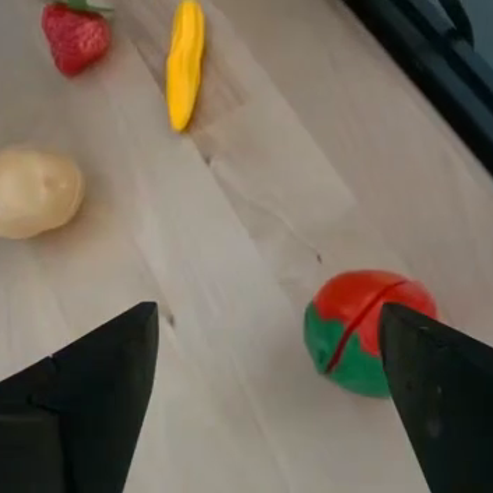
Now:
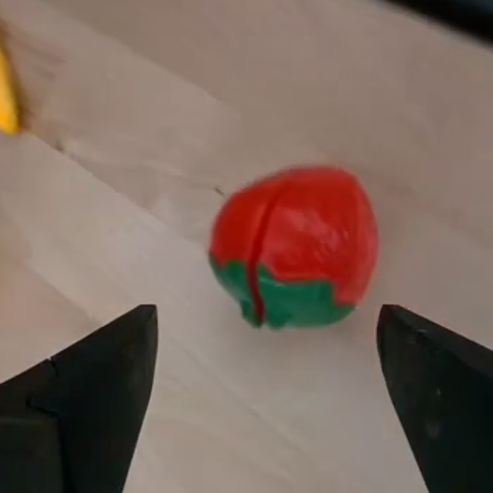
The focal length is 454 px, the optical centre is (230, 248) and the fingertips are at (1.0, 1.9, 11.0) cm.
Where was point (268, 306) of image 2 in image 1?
[341, 364]
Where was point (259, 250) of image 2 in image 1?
[358, 322]
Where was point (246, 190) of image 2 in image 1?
[359, 274]
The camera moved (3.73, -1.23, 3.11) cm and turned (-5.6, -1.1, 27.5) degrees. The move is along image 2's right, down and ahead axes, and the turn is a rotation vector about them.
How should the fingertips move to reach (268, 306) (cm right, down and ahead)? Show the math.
In image 1: (341, 364)
Lens distortion: small
With the camera's turn undone = (341, 364) rotated by (5.6, 1.1, -27.5) degrees = (379, 255)
Parallax in x = 379 - 268 = 111 px
Pixels from centre = 379 - 230 = 149 px
Depth = (focal length · move right - pixels from centre · move ahead) / parallax = (454 · 3.73 - 149 · 3.11) / 111 = (1693.42 - 463.39) / 111 = 1230.03 / 111 = 11.1 cm
Right of the camera = (x - centre x) · depth / focal length = (268 - 230) · 11.1 / 454 = 0.9 cm
Down from the camera = (y - centre y) · depth / focal length = (306 - 248) · 11.1 / 454 = 1.4 cm
From the fingertips = (right, down, depth) - fingertips = (0.9, 1.4, 11.1) - (1.0, 1.9, 11.0) = (-0.1, -0.5, 0.1) cm
Between the fingers? yes
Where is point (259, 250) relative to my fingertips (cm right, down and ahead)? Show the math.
In image 1: (358, 322)
Lens distortion: small
With the camera's turn undone = (358, 322) rotated by (5.6, 1.1, -27.5) degrees = (376, 210)
Parallax in x = 376 - 259 = 117 px
Pixels from centre = 376 - 230 = 146 px
Depth = (focal length · move right - pixels from centre · move ahead) / parallax = (454 · 3.73 - 146 · 3.11) / 117 = (1693.42 - 454.06) / 117 = 1239.36 / 117 = 10.6 cm
Right of the camera = (x - centre x) · depth / focal length = (259 - 230) · 10.6 / 454 = 0.7 cm
Down from the camera = (y - centre y) · depth / focal length = (250 - 248) · 10.6 / 454 = 0.0 cm
From the fingertips = (right, down, depth) - fingertips = (0.7, 0.0, 10.6) - (1.0, 1.9, 11.0) = (-0.3, -1.9, -0.4) cm
Between the fingers? no
